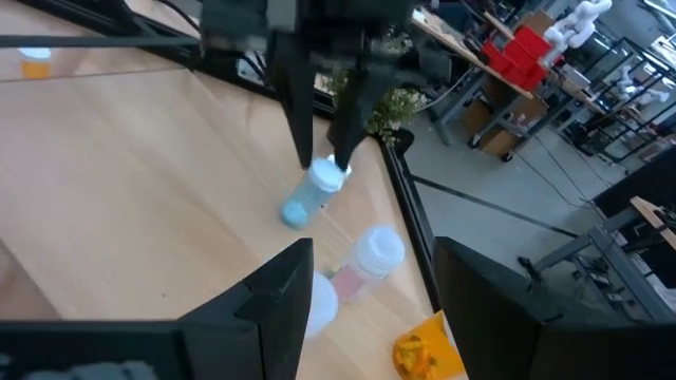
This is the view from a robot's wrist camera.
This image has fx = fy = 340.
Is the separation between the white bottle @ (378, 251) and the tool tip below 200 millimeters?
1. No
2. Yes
2
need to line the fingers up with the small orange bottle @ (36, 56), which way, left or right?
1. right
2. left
2
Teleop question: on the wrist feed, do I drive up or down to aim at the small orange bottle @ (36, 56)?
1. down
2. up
2
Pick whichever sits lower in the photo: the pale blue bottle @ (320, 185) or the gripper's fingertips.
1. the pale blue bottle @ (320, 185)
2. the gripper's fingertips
2
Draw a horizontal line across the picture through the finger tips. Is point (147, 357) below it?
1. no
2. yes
2
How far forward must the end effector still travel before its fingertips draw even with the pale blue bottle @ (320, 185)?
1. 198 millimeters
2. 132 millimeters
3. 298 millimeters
2
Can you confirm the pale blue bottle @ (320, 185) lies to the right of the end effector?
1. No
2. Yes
1
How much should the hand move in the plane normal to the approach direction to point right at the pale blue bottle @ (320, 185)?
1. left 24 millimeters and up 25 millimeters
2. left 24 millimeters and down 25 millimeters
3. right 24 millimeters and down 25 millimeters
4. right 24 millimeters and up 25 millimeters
2
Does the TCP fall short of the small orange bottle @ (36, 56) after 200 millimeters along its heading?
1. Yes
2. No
1
